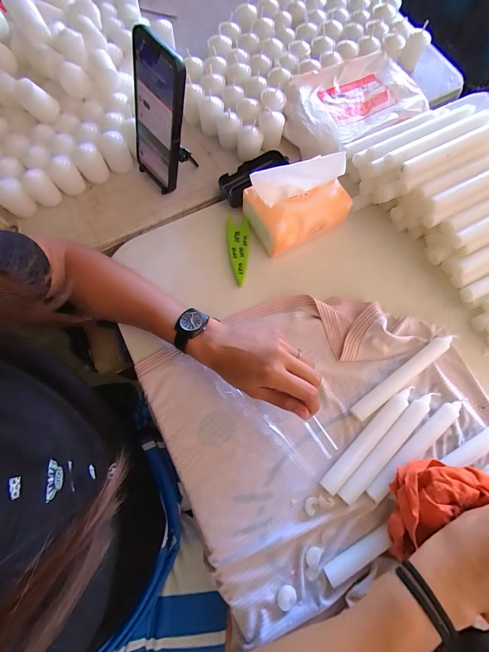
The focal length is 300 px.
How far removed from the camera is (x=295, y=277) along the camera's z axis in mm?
424

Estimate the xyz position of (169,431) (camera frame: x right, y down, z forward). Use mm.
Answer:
(-90, 128, 365)

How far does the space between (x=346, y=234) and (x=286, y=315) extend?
0.536ft

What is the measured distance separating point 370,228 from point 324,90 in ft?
0.75

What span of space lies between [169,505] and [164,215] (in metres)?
0.45

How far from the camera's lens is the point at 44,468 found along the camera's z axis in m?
0.24

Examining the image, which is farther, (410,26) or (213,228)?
(410,26)

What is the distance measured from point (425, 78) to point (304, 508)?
73.7 cm

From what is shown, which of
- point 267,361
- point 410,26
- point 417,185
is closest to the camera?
point 267,361

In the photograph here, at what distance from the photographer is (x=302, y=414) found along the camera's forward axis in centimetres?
31.3

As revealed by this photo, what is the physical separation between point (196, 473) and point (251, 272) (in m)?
0.27

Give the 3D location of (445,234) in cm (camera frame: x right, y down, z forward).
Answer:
(25.6, -11.6, 38.6)

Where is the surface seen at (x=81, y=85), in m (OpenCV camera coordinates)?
(-0.241, -0.355, 0.446)

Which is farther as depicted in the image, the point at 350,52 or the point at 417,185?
the point at 350,52

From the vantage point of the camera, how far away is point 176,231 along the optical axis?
44.7 cm

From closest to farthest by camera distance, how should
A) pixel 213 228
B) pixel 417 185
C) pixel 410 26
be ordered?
pixel 417 185 → pixel 213 228 → pixel 410 26

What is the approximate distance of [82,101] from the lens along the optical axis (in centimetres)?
45.6

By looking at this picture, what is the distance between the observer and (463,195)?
378 mm

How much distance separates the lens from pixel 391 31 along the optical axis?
49.7 cm

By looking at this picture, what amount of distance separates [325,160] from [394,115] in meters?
0.19

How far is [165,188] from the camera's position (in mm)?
447

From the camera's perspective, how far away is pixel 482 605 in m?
0.24

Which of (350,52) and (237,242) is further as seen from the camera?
(350,52)
